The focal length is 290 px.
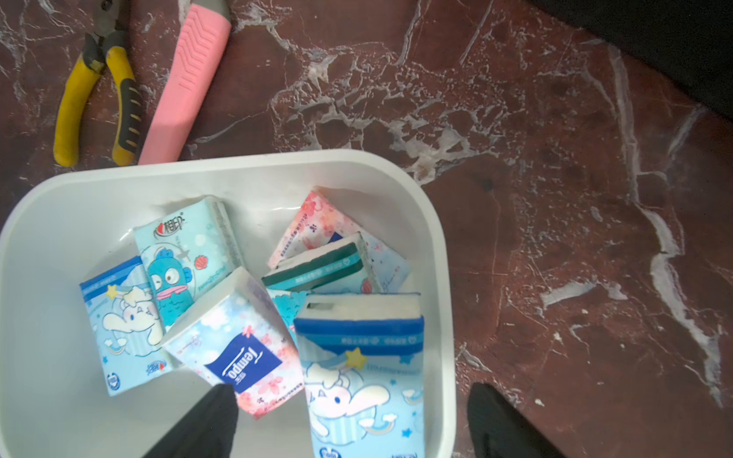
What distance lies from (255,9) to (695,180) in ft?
1.03

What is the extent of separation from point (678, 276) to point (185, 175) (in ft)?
0.96

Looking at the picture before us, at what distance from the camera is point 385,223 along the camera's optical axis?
0.566ft

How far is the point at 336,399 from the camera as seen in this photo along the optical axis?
0.401ft

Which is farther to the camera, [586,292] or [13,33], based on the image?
[13,33]

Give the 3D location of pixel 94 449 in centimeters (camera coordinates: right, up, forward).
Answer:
(-16.2, -12.2, 16.5)

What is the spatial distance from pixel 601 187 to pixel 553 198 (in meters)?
0.03

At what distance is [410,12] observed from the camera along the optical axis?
21.0 cm

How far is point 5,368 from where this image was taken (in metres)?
0.15

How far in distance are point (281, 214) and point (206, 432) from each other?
14.3cm

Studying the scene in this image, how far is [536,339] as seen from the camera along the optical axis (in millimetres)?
194

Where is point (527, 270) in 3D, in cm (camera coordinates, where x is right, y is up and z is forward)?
(10.3, -2.5, 19.7)

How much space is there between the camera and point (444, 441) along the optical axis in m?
0.13

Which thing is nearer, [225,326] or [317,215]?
[225,326]

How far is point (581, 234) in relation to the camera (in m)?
0.20

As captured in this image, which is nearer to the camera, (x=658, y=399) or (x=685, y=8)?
(x=685, y=8)

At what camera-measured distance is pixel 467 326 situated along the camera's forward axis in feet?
0.65

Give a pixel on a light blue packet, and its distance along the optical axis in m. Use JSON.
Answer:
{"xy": [360, 381], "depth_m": 0.120}
